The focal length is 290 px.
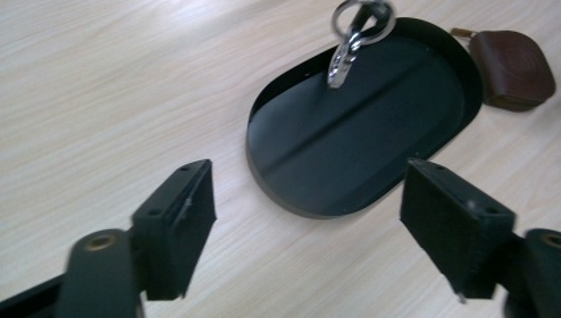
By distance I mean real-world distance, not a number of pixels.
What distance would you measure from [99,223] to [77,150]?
0.073 metres

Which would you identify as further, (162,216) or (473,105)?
(473,105)

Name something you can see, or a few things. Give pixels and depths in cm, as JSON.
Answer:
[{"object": "silver key clip", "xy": [355, 36], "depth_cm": 28.7}]

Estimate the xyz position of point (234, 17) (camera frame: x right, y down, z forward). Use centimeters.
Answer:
(-5.5, -16.8, 34.0)

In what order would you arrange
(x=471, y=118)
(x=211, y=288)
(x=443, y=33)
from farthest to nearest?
1. (x=443, y=33)
2. (x=471, y=118)
3. (x=211, y=288)

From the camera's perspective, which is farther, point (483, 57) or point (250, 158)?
point (483, 57)

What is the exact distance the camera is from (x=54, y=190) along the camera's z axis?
9.90 inches

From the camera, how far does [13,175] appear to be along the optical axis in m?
0.250

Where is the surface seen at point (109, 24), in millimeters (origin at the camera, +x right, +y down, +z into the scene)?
(-186, -146, 309)

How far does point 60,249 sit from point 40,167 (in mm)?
77

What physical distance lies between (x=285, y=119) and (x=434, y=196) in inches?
9.16

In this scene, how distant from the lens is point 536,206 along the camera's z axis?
321mm

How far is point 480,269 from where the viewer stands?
70mm

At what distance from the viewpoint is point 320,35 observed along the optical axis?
353 mm

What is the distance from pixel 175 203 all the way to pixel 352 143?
260 millimetres

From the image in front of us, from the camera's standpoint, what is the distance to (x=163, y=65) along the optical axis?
0.305 metres

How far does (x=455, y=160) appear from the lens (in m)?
0.323

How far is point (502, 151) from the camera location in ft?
1.108
